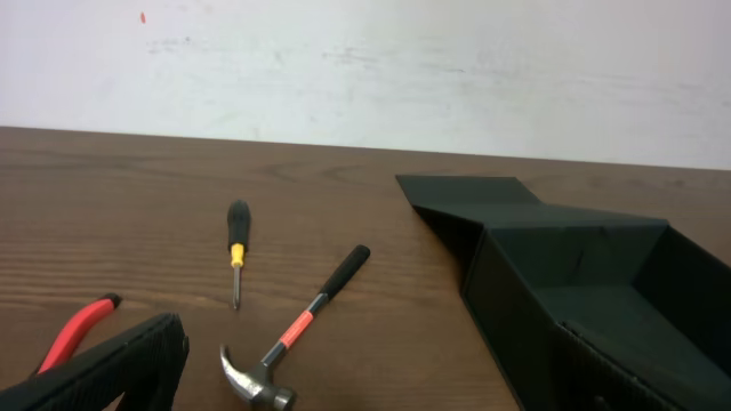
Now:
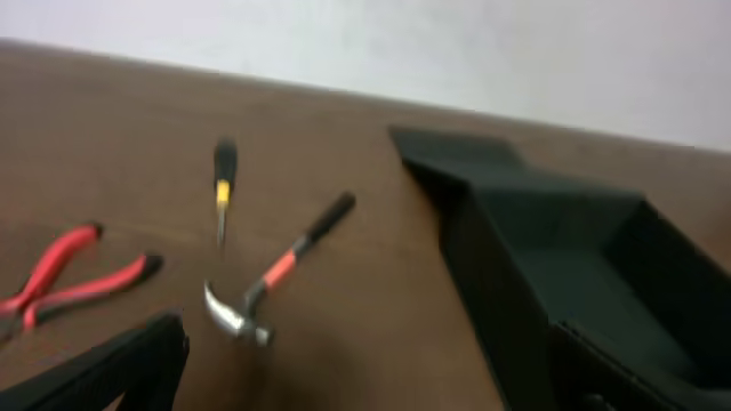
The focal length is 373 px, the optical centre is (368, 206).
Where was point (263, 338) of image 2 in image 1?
[281, 404]
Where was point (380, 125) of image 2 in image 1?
[389, 175]
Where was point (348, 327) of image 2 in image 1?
[372, 386]
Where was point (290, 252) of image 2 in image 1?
[307, 312]
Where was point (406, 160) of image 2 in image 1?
[416, 207]
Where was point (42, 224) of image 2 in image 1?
[62, 300]
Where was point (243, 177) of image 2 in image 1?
[257, 238]
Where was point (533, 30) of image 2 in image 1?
[528, 72]
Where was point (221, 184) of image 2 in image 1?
[235, 246]
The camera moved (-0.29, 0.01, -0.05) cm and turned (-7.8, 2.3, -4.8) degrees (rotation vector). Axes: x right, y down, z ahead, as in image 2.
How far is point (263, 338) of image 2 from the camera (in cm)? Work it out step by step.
In image 1: (281, 404)
Lens distortion: small
Without the rotation = (281, 404) rotated by (7.8, -2.3, 4.8) degrees = (257, 337)
Disparity in x = 257 − 263 = -6 px, too small to triangulate
Depth ≈ 24.8 cm
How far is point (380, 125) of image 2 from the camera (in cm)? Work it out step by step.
In image 1: (389, 175)
Lens distortion: small
Without the rotation = (389, 175) rotated by (7.8, -2.3, 4.8) degrees = (379, 124)
Disparity in x = 379 − 380 = -1 px, too small to triangulate
Depth ≈ 53.9 cm
